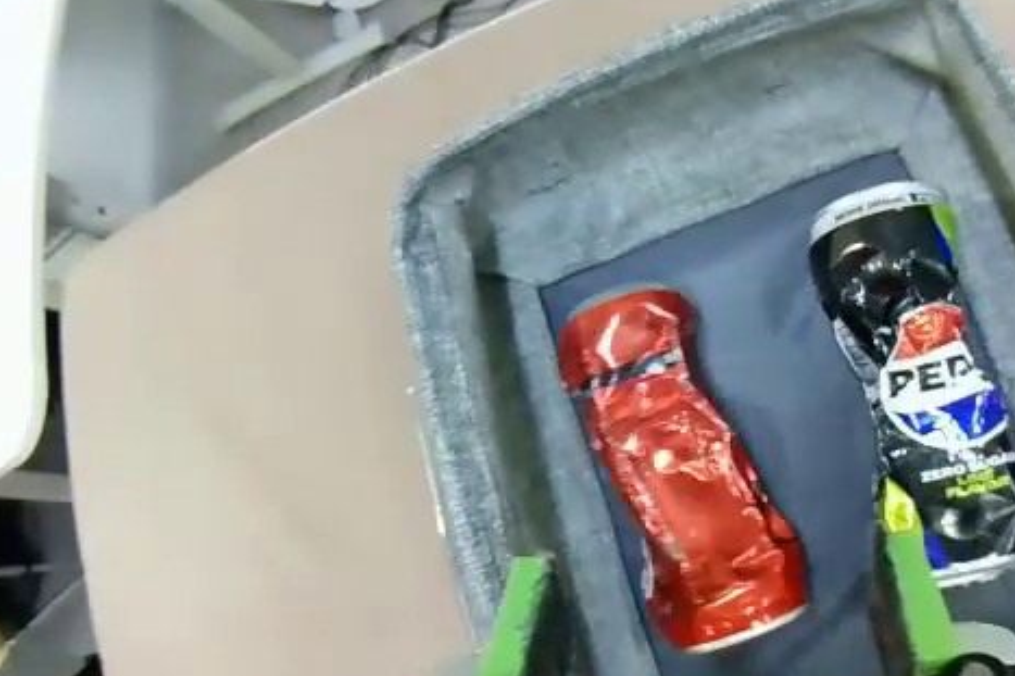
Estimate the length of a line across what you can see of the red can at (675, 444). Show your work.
Real span ≈ 13.2 cm
Edge pixels: (621, 295), (747, 641)
Apparent span = sqrt((747 - 621)^2 + (641 - 295)^2) = 368 px
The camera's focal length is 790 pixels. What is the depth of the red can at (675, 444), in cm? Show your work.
Depth = focal length * real span / apparent span = 790 * 13.2 / 368 = 28.3 cm
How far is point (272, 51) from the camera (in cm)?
147.6
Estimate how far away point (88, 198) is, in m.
0.690
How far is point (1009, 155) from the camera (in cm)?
22.6
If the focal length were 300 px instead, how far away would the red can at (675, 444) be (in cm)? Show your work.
Depth = focal length * real span / apparent span = 300 * 13.2 / 368 = 10.8 cm
